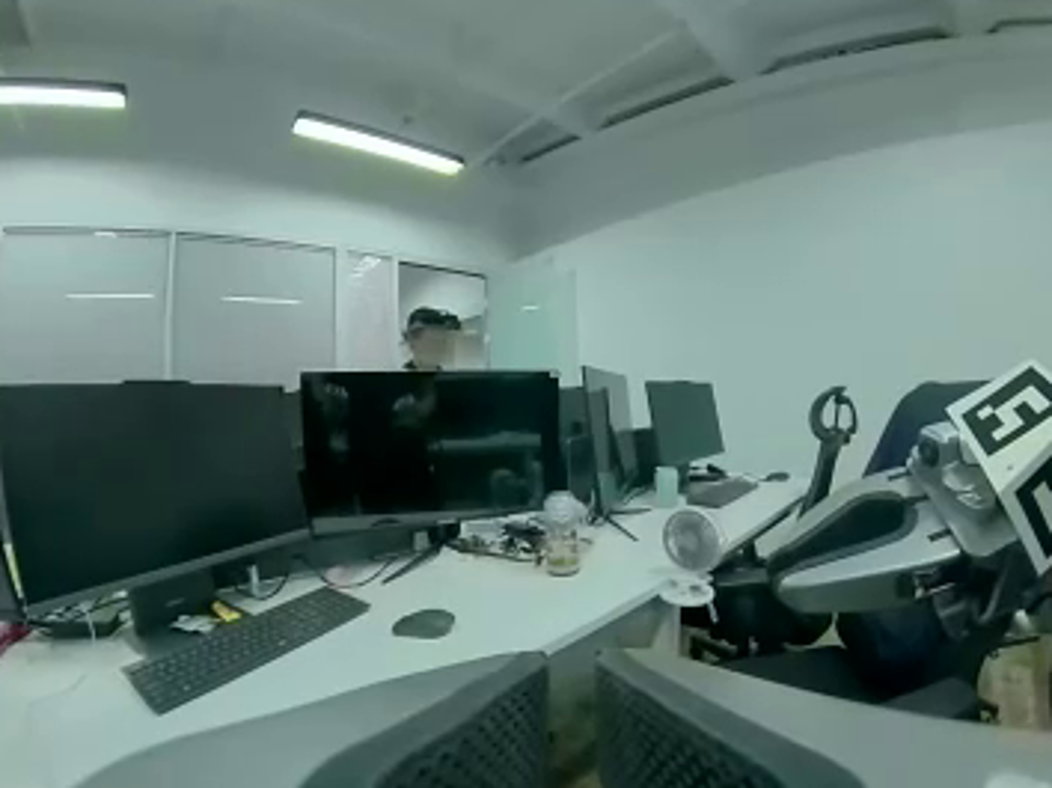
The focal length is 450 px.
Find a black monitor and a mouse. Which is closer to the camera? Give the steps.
Black monitor: pixel (402, 447), depth ≈ 98.2 cm
Mouse: pixel (435, 622), depth ≈ 71.9 cm
Compare the depths: 71.9 < 98.2
Closer to the camera: mouse
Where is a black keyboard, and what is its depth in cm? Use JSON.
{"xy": [209, 673], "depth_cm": 49.4}
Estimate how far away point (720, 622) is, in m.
1.196
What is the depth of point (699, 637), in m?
1.608
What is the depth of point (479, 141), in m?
3.689
